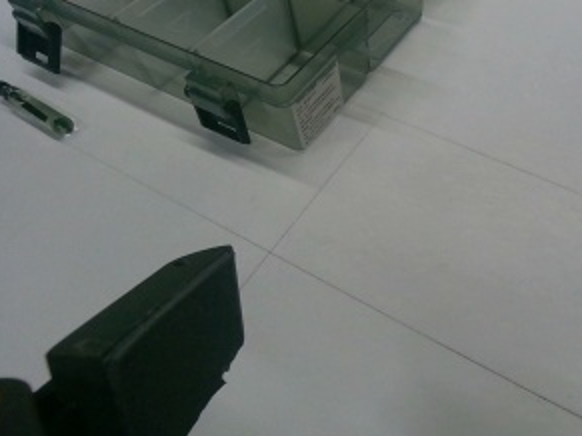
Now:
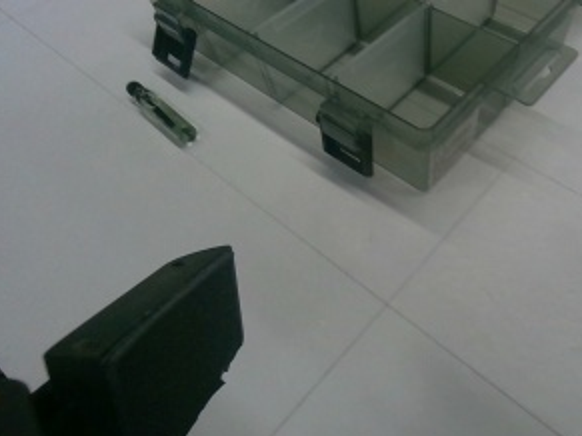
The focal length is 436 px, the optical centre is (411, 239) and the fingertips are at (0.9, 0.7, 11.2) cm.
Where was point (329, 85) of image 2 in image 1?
[190, 58]
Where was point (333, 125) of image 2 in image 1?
[200, 96]
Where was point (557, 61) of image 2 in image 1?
[405, 20]
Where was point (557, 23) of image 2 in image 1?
out of view
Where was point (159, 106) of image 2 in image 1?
[28, 101]
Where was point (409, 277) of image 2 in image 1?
[289, 226]
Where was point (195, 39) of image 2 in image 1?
[60, 33]
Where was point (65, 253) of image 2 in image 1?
out of view
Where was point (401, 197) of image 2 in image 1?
[279, 158]
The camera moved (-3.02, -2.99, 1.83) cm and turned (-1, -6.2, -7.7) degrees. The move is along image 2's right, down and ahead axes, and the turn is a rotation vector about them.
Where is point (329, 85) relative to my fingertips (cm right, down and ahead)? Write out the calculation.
In image 1: (190, 58)
Lens distortion: small
Corrected for the turn = (190, 58) rotated by (1, 6.2, 7.7) degrees = (270, 33)
Shift in x = 270 - 329 = -59 px
Pixels from centre = 270 - 411 = -141 px
Depth = (focal length * move right - pixels from centre * move ahead) / shift = (436 * (-3.02) - (-141) * 1.83) / (-59) = (-1316.72 - (-258.03)) / (-59) = -1058.69 / (-59) = 17.9 cm
Right of the camera = (x - centre x) * depth / focal length = (329 - 411) * 17.9 / 436 = -3.4 cm
Down from the camera = (y - centre y) * depth / focal length = (85 - 239) * 17.9 / 436 = -6.3 cm
Offset = (right, down, depth) - fingertips = (-3.4, -6.3, 17.9) - (0.9, 0.7, 11.2) = (-4.3, -7.0, 6.7) cm
Between the fingers? no
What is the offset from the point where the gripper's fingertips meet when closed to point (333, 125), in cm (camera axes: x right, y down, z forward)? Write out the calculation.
In image 1: (200, 96)
Lens distortion: small
Corrected for the turn = (200, 96) rotated by (1, 6.2, 7.7) degrees = (275, 71)
Shift in x = 275 - 333 = -58 px
Pixels from centre = 275 - 411 = -136 px
Depth = (focal length * move right - pixels from centre * move ahead) / shift = (436 * (-3.02) - (-136) * 1.83) / (-58) = (-1316.72 - (-248.88)) / (-58) = -1067.84 / (-58) = 18.4 cm
Right of the camera = (x - centre x) * depth / focal length = (333 - 411) * 18.4 / 436 = -3.3 cm
Down from the camera = (y - centre y) * depth / focal length = (125 - 239) * 18.4 / 436 = -4.8 cm
Offset = (right, down, depth) - fingertips = (-3.3, -4.8, 18.4) - (0.9, 0.7, 11.2) = (-4.2, -5.5, 7.2) cm
Between the fingers? no
